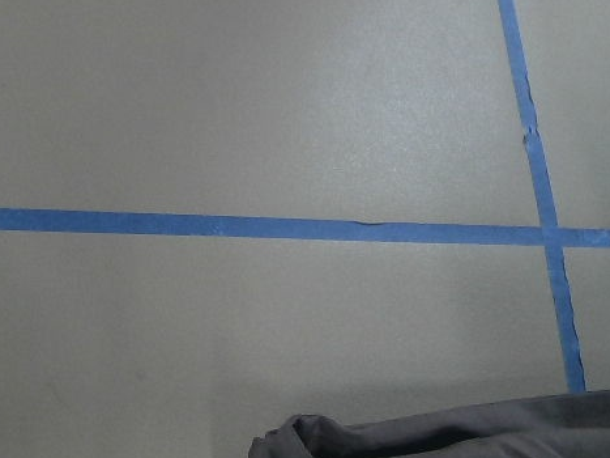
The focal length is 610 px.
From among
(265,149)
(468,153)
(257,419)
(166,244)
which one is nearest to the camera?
(257,419)

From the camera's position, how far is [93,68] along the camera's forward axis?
296 millimetres

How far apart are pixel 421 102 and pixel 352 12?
6.4 cm

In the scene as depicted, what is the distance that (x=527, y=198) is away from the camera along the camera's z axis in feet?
1.032

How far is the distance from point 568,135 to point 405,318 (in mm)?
145

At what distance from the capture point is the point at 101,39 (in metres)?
0.303

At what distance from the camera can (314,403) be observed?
0.843 feet

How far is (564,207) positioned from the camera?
0.317 m

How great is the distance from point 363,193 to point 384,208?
0.042 ft

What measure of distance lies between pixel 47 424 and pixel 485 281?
20.4cm

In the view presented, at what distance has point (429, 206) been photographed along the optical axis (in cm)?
30.2

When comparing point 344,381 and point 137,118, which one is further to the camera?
point 137,118

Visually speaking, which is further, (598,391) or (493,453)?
(598,391)

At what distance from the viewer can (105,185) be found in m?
0.275

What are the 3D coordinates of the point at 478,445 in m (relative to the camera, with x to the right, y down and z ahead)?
(0.075, 0.094, 0.259)

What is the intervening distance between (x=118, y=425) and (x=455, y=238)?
176 mm

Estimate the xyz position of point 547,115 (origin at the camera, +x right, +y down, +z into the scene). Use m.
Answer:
(0.133, -0.062, 0.336)

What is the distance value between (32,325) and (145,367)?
49 mm

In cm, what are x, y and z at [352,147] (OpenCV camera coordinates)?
(2.3, -4.1, 30.6)

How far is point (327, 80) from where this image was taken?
317 millimetres

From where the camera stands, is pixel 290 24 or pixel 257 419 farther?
pixel 290 24

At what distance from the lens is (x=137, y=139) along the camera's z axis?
0.286 meters

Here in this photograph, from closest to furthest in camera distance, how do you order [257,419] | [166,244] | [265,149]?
[257,419] → [166,244] → [265,149]
